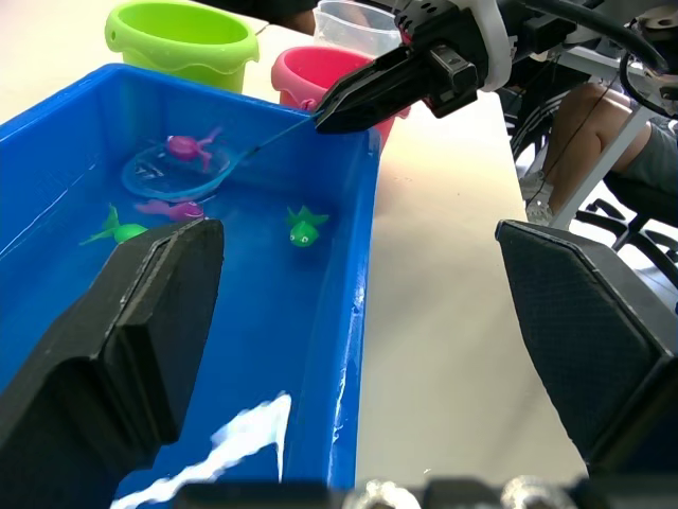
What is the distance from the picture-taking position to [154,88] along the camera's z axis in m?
0.29

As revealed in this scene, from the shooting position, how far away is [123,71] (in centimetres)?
27.9

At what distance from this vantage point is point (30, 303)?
0.695ft

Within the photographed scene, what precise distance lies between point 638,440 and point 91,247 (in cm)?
26.8

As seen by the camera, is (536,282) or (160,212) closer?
(536,282)

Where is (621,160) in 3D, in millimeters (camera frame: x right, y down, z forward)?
(804, -269, 1161)

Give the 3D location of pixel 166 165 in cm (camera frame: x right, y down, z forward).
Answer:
(-12.9, -6.8, 31.3)

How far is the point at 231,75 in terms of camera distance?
0.32m

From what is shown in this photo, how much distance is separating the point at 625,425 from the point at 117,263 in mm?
84

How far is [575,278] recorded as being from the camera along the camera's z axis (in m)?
0.07

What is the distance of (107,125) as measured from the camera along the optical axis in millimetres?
281

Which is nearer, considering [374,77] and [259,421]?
[259,421]

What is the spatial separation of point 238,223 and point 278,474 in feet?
0.55

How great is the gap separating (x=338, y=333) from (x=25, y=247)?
0.18 meters

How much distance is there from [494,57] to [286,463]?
0.783ft

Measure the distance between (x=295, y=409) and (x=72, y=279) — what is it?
142 millimetres

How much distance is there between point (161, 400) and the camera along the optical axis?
6.5 centimetres

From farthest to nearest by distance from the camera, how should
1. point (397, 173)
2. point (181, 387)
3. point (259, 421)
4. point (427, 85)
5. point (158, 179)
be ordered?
1. point (397, 173)
2. point (158, 179)
3. point (427, 85)
4. point (259, 421)
5. point (181, 387)

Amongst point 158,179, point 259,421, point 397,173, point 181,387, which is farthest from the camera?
point 397,173

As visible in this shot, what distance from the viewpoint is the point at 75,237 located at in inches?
9.84

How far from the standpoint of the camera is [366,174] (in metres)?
0.25

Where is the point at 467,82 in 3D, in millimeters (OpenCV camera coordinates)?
(70, -93, 221)

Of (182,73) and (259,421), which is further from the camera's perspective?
(182,73)
